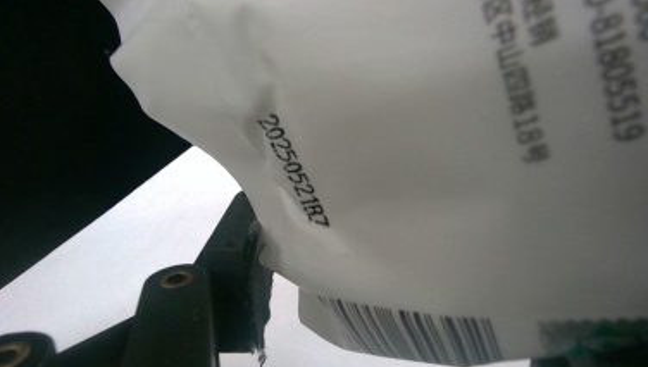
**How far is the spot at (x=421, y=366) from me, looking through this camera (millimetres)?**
161 mm.

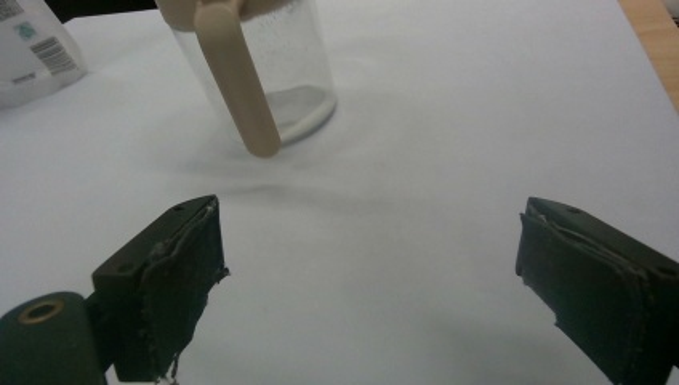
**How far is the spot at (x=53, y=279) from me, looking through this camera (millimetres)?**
173 mm.

